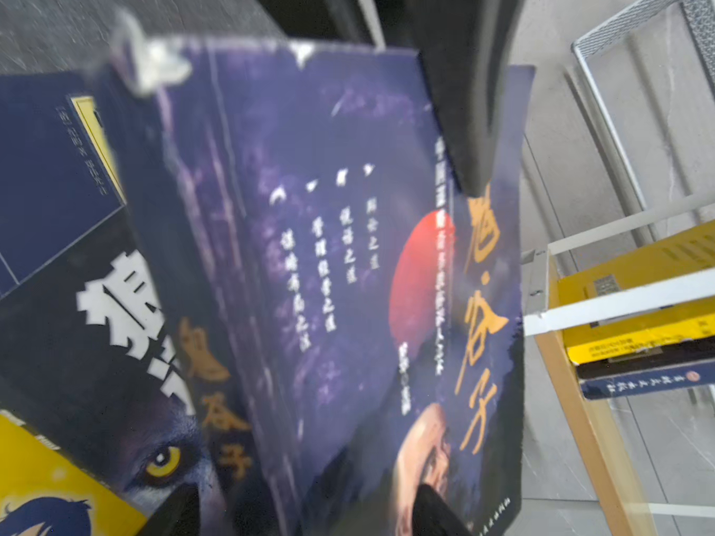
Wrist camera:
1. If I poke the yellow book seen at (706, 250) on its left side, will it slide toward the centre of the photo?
no
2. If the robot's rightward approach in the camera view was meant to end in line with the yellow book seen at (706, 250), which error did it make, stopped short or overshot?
stopped short
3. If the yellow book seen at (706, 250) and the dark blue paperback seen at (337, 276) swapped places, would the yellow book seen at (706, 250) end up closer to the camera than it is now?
yes
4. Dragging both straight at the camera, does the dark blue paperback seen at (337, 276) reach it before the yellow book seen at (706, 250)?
yes
